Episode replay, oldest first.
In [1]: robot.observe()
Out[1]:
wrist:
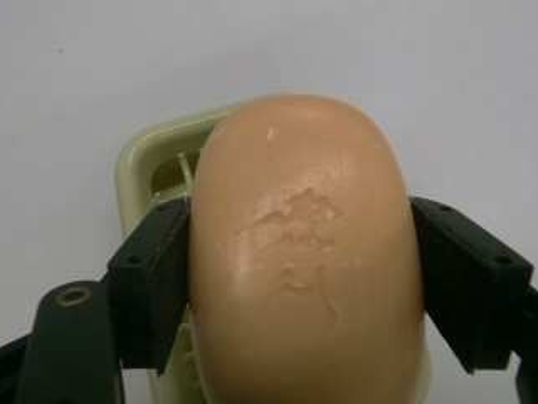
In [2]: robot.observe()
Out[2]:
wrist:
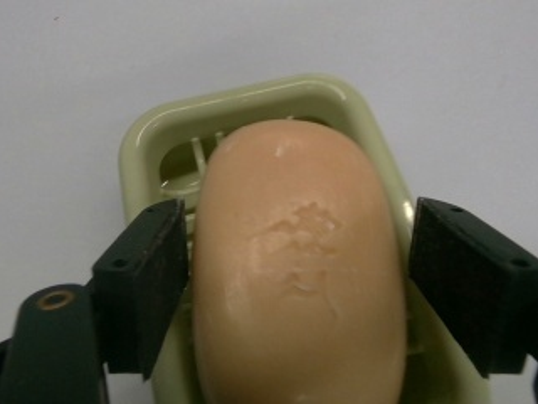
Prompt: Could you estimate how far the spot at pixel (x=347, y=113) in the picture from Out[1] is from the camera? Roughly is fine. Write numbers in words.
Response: nine centimetres

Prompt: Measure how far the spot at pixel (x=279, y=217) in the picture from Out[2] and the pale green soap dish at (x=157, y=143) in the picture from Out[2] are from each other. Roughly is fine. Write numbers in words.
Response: six centimetres

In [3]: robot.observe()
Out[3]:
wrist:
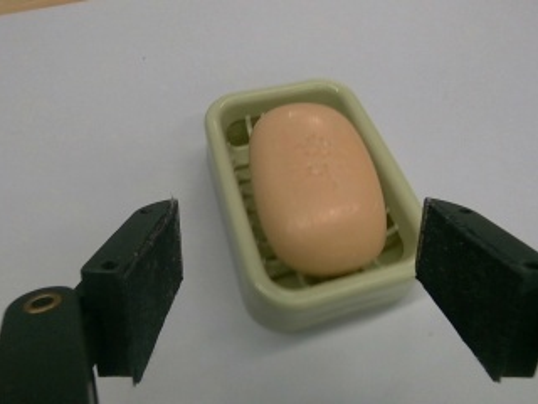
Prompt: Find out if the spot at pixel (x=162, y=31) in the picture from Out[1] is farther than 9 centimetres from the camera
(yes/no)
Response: yes

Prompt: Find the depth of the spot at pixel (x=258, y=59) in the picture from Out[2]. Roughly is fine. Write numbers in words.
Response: seventeen centimetres

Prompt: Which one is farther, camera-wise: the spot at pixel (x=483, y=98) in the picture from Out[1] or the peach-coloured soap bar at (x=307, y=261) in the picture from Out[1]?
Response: the spot at pixel (x=483, y=98) in the picture from Out[1]

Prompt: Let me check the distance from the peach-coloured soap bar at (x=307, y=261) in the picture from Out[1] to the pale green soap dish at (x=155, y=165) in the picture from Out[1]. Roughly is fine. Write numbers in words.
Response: nine centimetres

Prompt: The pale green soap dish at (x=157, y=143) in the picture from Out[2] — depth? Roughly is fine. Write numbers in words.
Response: twelve centimetres

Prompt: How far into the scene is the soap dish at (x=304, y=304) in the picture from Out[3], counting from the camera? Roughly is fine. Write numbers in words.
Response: fourteen centimetres

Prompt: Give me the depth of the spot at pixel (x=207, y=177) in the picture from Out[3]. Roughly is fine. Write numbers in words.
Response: twenty-one centimetres

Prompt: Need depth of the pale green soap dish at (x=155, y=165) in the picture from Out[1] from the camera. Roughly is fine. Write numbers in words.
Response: fifteen centimetres

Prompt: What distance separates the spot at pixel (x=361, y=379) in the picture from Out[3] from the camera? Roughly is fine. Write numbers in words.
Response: sixteen centimetres

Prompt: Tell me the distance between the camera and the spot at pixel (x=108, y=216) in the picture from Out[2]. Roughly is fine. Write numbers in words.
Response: fourteen centimetres

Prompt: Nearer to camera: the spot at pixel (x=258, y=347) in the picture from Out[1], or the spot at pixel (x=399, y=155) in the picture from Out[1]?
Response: the spot at pixel (x=258, y=347) in the picture from Out[1]

